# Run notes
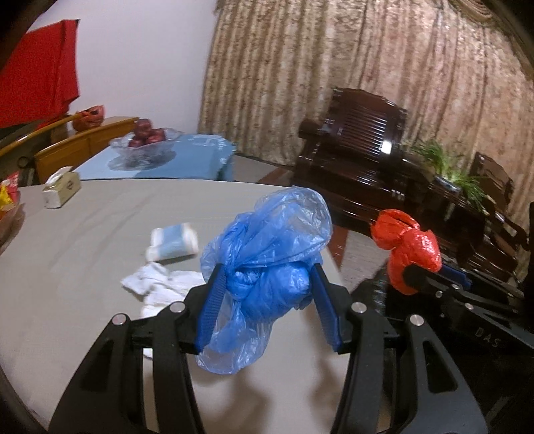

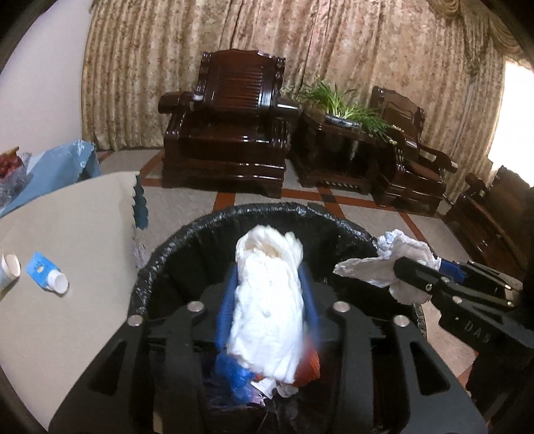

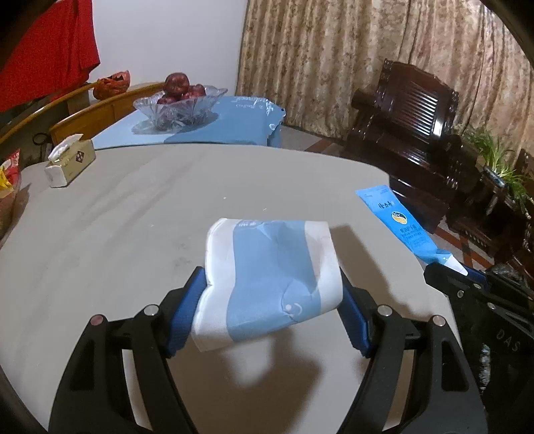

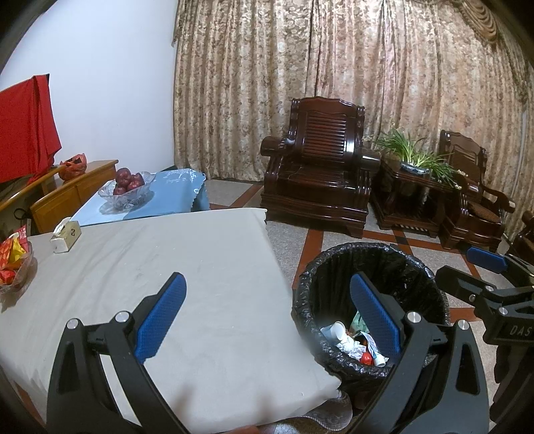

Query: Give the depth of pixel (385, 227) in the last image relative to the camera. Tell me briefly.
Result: 150.3 cm, roughly.
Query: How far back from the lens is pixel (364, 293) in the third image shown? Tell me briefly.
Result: The camera is 8.4 cm from pixel (364, 293) in the third image shown.
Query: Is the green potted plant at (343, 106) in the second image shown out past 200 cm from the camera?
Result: nope
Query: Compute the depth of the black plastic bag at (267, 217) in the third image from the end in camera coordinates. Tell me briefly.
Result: Maybe 28.7 cm.
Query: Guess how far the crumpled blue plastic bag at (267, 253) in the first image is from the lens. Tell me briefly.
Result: Roughly 11.2 cm from the viewpoint.
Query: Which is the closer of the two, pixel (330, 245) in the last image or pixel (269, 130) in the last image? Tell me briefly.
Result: That would be pixel (330, 245) in the last image.
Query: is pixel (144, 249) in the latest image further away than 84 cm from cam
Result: nope
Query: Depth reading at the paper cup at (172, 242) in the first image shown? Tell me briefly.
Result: Estimated at 27.3 cm.
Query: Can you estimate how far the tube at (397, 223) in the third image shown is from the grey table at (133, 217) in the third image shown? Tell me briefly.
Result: I'd say 29.6 cm.
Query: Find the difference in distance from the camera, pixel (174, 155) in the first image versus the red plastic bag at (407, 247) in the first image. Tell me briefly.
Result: Depth difference is 52.9 cm.
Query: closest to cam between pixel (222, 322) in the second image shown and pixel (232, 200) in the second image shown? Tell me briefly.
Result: Pixel (222, 322) in the second image shown, by the look of it.
